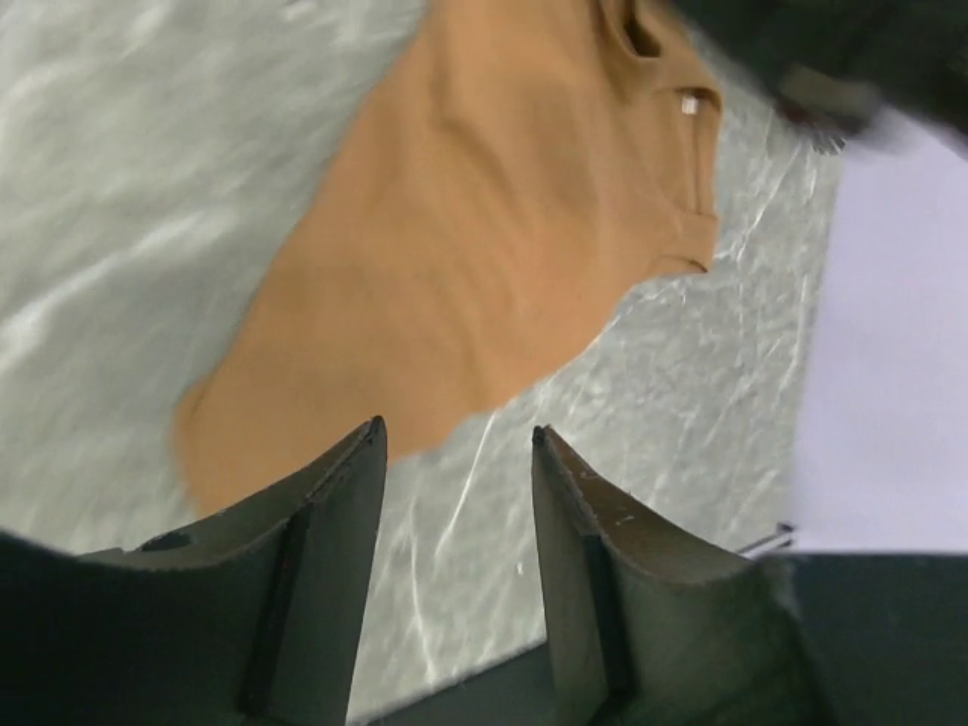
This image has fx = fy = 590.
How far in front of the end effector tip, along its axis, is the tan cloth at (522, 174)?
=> about 253 mm
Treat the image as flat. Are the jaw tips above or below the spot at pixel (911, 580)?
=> above
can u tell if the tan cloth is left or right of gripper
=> right
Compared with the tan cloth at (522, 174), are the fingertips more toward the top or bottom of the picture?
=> bottom
